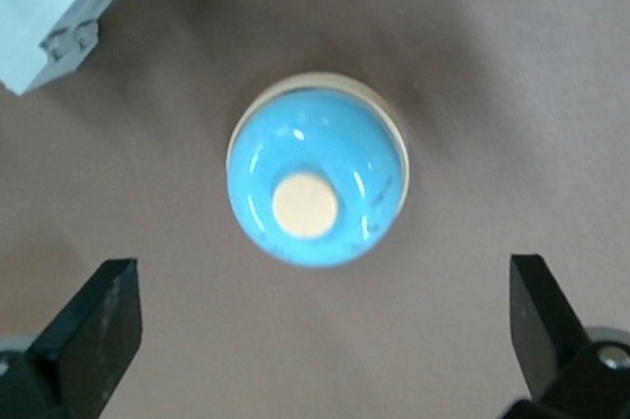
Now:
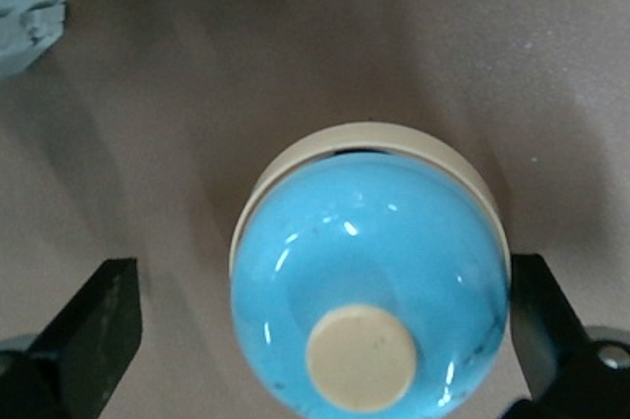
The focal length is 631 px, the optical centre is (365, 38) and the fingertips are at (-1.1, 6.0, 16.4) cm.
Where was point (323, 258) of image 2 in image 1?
[280, 154]
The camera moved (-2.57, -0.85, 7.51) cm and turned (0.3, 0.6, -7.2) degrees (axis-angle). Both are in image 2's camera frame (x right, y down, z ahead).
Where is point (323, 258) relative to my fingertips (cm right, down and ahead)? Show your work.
Same point in image 1: (280, 154)
Lens distortion: small
With the camera's turn undone = (280, 154) rotated by (-0.3, -0.6, 7.2) degrees = (259, 146)
Parallax in y = 146 − 258 = -112 px
Pixels from centre = 146 − 38 = 108 px
Depth = (focal length × move down − pixels from centre × move ahead) / parallax = (631 × (-0.85) − 108 × 7.51) / (-112) = (-536.35 − 811.08) / (-112) = -1347.43 / (-112) = 12.0 cm
Right of the camera = (x − centre x) × depth / focal length = (323 − 365) × 12.0 / 631 = -0.8 cm
Down from the camera = (y − centre y) × depth / focal length = (258 − 38) × 12.0 / 631 = 4.2 cm
Offset = (right, down, depth) − fingertips = (-0.8, 4.2, 12.0) − (-1.1, 6.0, 16.4) = (0.3, -1.8, -4.4) cm
Between the fingers? no
